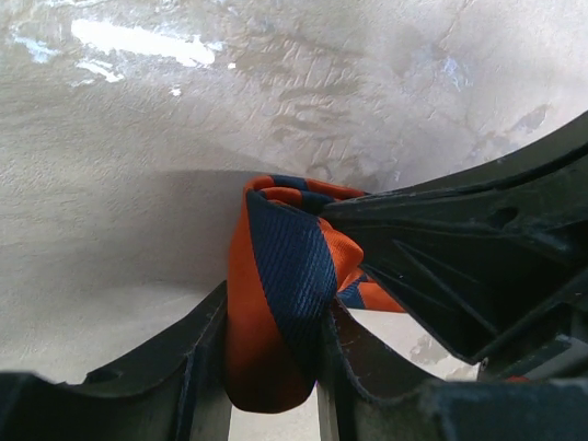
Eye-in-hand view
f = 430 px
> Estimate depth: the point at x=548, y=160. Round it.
12 centimetres
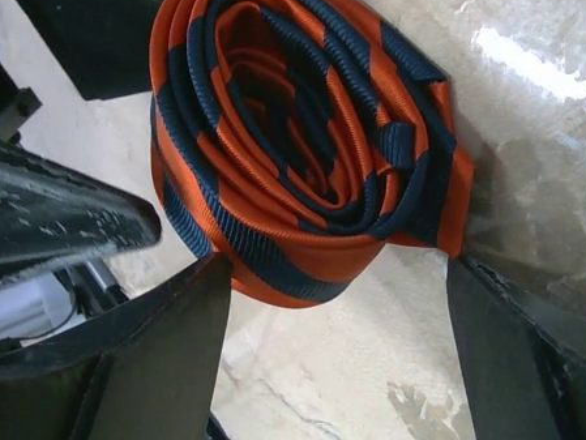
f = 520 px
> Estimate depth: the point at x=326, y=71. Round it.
13 centimetres
